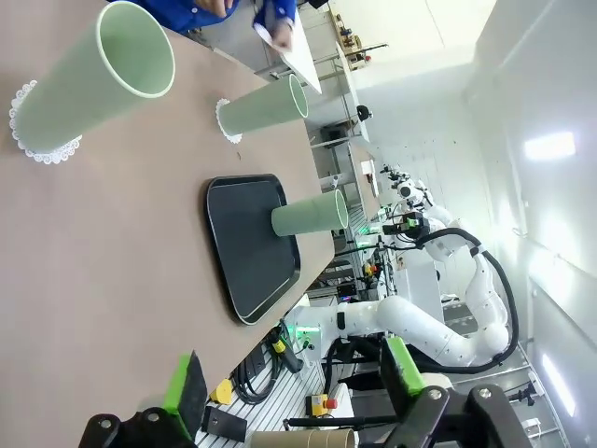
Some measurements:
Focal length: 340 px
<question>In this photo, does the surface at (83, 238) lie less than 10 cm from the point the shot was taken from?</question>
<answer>no</answer>
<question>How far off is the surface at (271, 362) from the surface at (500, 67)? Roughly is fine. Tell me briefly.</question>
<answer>They're about 367 cm apart.</answer>
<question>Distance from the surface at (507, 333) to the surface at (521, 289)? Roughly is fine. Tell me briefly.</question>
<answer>It's about 334 cm.</answer>
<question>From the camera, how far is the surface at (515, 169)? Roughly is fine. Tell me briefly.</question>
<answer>The camera is 313 cm from the surface at (515, 169).</answer>
